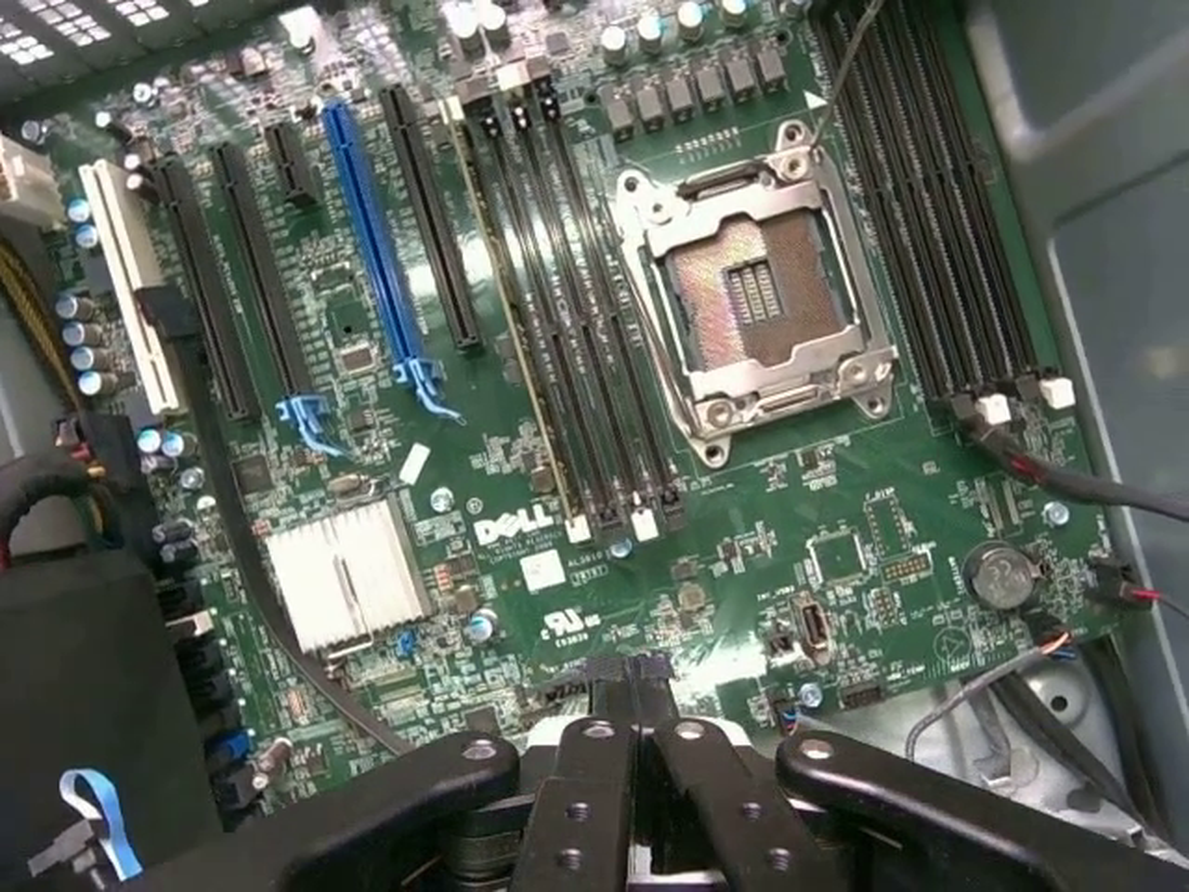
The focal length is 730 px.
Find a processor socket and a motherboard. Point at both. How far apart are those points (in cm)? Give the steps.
Processor socket: at (753, 288), depth ~ 24.4 cm
Motherboard: at (597, 307), depth ~ 24.7 cm
Difference across the image ~ 5.2 cm
Depth difference = 24.7 - 24.4 = 0.3 cm
Straight-line distance = sqrt(difference across the image**2 + depth difference**2) = sqrt(5.2**2 + 0.3**2) = 5.2 cm
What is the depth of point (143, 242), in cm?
24.8
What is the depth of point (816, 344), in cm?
23.9
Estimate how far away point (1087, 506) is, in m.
0.243
